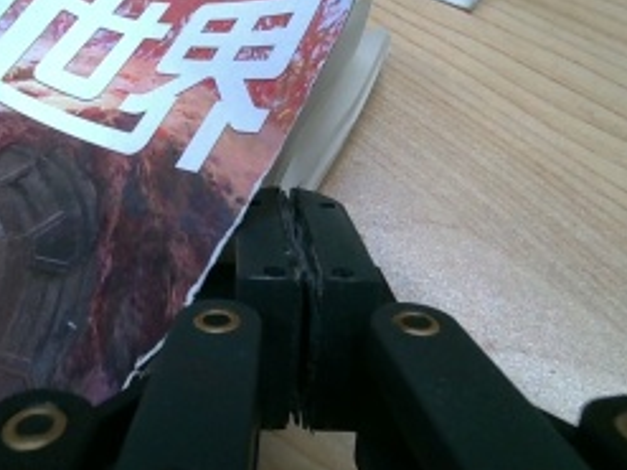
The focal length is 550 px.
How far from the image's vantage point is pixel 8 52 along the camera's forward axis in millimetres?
111

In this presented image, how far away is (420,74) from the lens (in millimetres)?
135

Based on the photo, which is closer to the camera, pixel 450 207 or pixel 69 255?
pixel 69 255

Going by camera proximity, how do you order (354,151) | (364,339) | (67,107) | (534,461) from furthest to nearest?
(354,151) → (67,107) → (364,339) → (534,461)

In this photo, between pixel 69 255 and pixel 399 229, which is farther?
pixel 399 229

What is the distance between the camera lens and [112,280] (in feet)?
0.276

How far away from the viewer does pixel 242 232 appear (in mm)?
84

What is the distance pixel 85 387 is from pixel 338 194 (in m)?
0.064

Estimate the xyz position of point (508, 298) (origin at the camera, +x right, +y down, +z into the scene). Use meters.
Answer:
(0.037, 0.012, 0.113)

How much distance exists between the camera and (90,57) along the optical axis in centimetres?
11.0

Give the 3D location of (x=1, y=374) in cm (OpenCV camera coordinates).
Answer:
(-4.8, 2.1, 7.9)

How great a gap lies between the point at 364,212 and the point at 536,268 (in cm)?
3.5

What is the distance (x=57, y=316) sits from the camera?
8.3 centimetres

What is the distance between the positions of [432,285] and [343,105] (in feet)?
0.136

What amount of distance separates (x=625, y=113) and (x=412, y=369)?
0.328ft

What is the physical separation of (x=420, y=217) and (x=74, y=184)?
7.0cm

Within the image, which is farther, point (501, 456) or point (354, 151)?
point (354, 151)

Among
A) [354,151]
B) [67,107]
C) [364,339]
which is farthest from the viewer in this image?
[354,151]

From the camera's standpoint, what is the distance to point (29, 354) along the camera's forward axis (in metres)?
0.080

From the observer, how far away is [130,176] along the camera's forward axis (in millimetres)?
92

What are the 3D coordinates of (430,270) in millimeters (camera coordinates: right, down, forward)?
(23, 7, 115)

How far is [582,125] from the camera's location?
13.0 centimetres

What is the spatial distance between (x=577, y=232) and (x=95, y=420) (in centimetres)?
10.2
